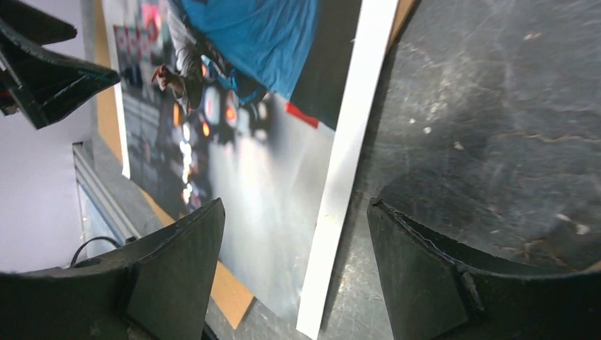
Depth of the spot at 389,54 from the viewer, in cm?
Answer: 13.0
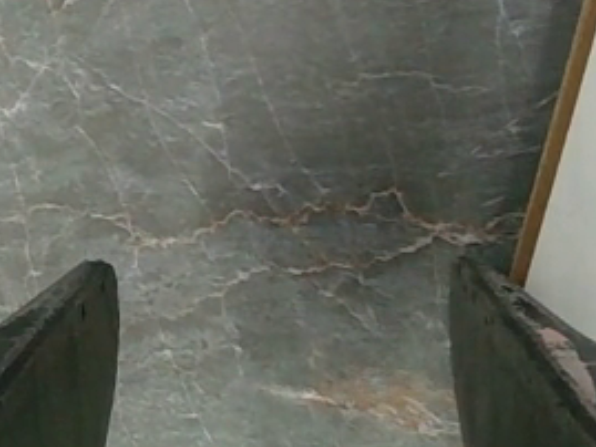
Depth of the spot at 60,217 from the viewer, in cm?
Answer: 18.9
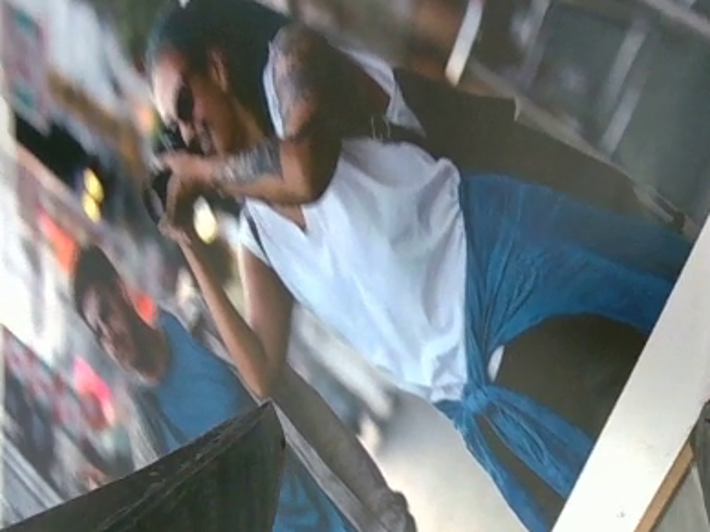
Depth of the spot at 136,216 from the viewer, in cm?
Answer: 28.1
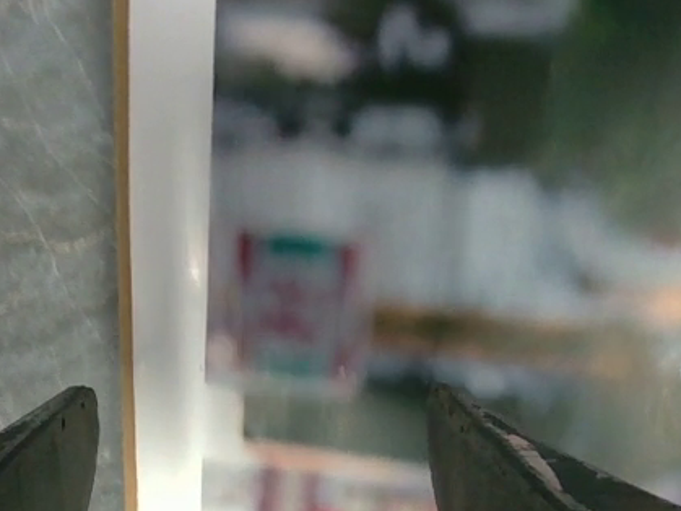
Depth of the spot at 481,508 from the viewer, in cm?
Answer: 11.0
